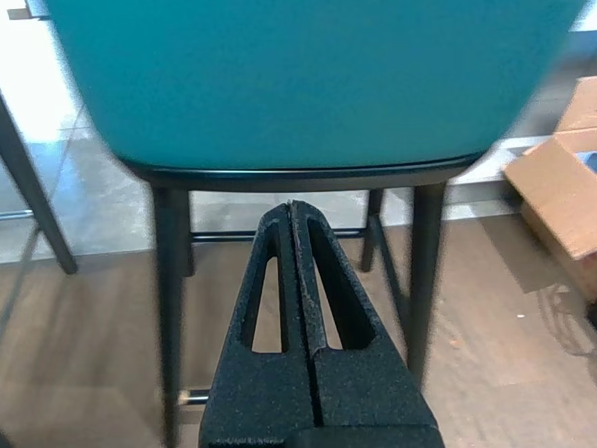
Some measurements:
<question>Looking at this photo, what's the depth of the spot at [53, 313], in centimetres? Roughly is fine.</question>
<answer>About 87 cm.</answer>
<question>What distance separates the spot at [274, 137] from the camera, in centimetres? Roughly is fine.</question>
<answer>About 32 cm.</answer>
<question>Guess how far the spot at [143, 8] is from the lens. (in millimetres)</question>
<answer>About 250 mm.</answer>
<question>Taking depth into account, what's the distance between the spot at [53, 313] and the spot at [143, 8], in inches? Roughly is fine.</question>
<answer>About 32 in.</answer>
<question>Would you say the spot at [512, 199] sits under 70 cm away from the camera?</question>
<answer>No.</answer>
